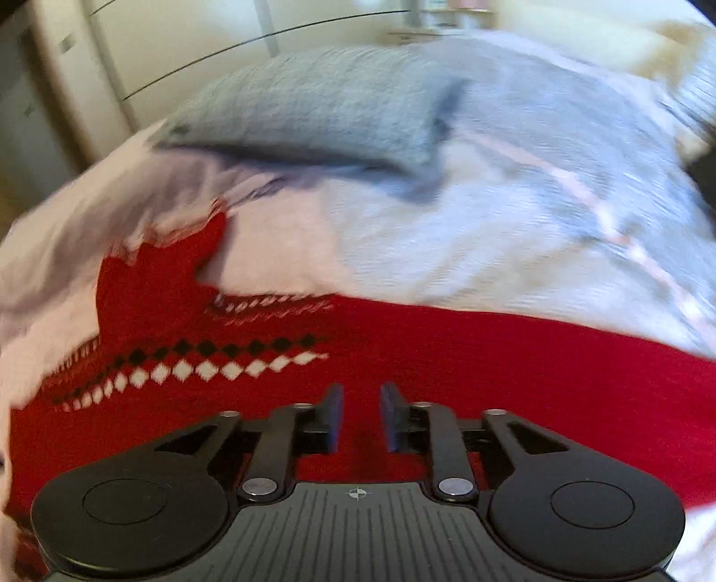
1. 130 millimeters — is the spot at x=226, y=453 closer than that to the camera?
yes
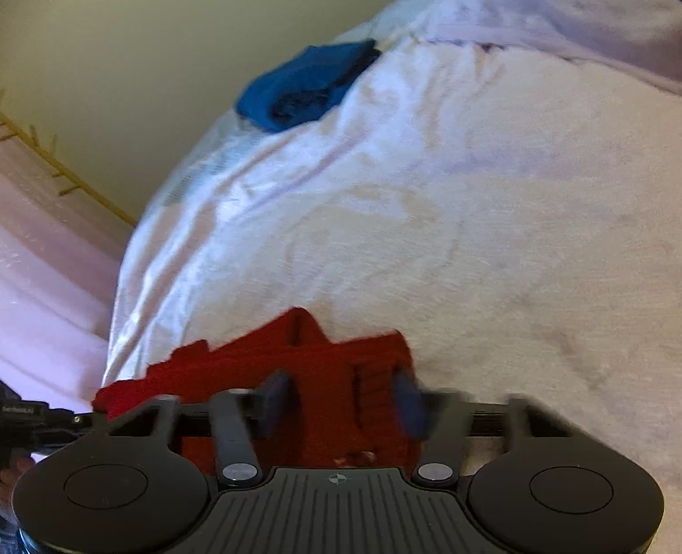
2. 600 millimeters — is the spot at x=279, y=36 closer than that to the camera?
no
